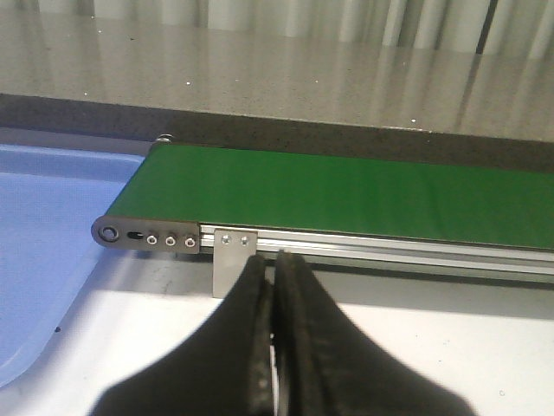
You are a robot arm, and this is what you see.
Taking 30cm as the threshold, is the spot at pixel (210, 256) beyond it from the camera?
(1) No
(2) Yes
(2)
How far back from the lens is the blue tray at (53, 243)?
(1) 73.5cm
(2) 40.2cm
(2)
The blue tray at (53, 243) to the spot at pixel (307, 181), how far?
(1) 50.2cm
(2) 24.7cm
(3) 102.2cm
(2)
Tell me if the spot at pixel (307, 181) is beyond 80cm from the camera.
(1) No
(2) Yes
(1)
